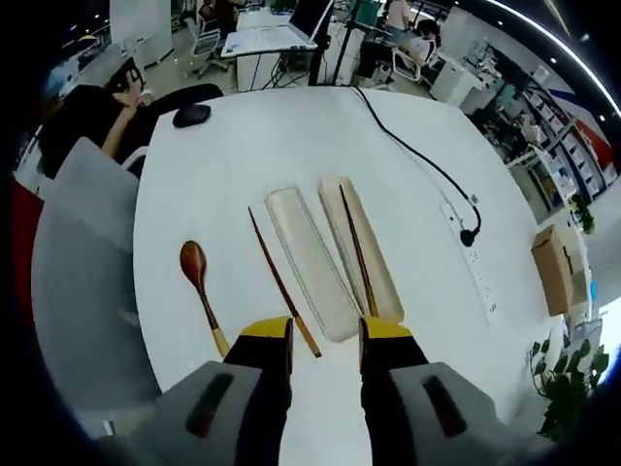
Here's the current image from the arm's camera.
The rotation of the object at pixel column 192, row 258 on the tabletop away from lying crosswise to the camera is 69°.
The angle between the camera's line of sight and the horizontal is 65°.
